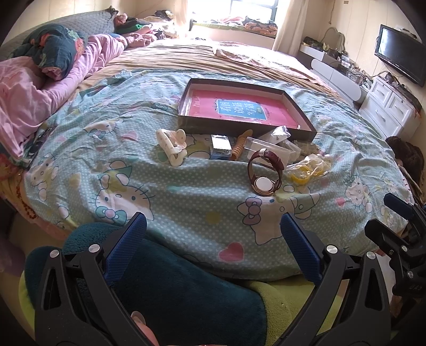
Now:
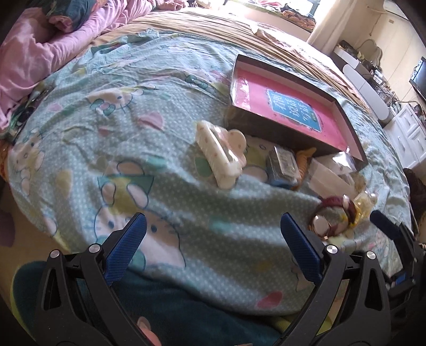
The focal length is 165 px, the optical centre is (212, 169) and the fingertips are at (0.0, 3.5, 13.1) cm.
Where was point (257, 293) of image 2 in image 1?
[216, 243]
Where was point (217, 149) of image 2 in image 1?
[167, 141]
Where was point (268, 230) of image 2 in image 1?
[211, 189]
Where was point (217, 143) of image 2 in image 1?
[167, 138]
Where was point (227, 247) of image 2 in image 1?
[180, 202]
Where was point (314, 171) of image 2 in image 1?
[250, 145]
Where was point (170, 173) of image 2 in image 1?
[140, 161]
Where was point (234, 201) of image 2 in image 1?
[181, 171]
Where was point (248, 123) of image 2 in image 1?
[195, 126]
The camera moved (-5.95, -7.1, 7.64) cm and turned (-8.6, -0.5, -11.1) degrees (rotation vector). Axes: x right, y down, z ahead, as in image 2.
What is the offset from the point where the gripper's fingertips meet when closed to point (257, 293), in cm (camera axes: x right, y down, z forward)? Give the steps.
Same point in image 1: (216, 243)
Lens distortion: too large to triangulate
Depth ≈ 13.9 cm
Right of the camera ≈ 4.9 cm
Down from the camera ≈ 13.7 cm
From the fingertips = (right, down, depth) - fingertips = (4.9, 13.7, 13.9) - (0.0, 3.5, 13.1) = (4.9, 10.2, 0.8) cm
Is that point where the fingertips would close? no
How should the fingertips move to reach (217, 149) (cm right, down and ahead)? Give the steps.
Same point in image 1: (167, 141)
Lens distortion: small
Corrected for the turn = (167, 141) rotated by (8.6, 0.5, 11.1) degrees = (176, 106)
Shift in y = 106 - 149 = -43 px
Pixels from centre = 106 - 169 = -63 px
Depth = (focal length · move down - pixels from centre · move ahead) / shift = (165 · (-7.1) - (-63) · 7.64) / (-43) = (-1171.5 - (-481.32)) / (-43) = -690.18 / (-43) = 16.1 cm
Right of the camera = (x - centre x) · depth / focal length = (217 - 212) · 16.1 / 165 = 0.5 cm
Down from the camera = (y - centre y) · depth / focal length = (149 - 169) · 16.1 / 165 = -2.0 cm
From the fingertips = (right, down, depth) - fingertips = (0.5, -2.0, 16.1) - (0.0, 3.5, 13.1) = (0.5, -5.5, 3.0) cm
Is that point where the fingertips would close? no
